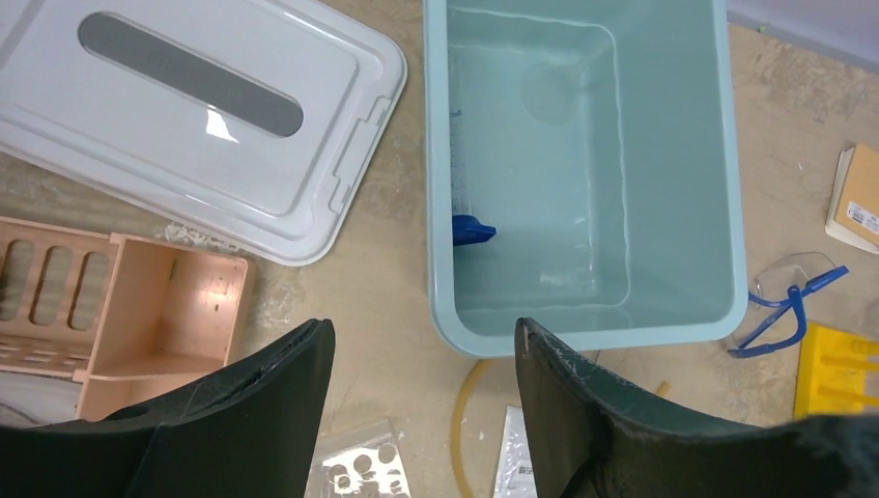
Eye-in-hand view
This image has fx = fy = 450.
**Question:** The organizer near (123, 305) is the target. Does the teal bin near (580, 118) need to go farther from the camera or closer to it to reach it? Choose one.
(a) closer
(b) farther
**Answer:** (a) closer

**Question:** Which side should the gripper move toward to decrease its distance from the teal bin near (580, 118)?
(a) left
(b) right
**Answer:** (b) right

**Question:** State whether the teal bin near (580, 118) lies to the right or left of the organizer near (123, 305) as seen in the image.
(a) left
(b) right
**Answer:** (b) right

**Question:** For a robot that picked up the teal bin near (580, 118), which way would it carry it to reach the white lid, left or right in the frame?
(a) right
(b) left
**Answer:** (b) left

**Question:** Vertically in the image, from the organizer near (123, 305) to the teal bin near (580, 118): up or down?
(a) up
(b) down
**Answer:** (a) up

